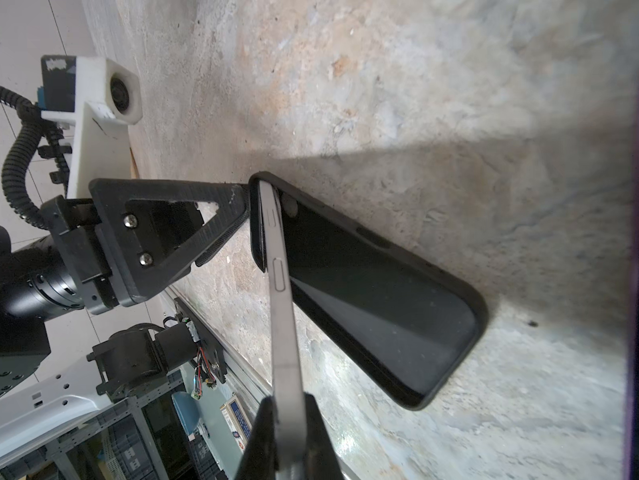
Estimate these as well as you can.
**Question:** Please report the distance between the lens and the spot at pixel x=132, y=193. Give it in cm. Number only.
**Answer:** 13.4

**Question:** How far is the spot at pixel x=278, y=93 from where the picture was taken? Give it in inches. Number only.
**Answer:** 6.3

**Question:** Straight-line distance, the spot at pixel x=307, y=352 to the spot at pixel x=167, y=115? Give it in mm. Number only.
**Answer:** 285

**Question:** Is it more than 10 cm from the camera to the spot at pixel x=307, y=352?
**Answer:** Yes

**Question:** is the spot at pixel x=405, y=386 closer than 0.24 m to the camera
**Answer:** Yes

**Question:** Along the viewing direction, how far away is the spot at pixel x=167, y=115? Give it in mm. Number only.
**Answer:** 294

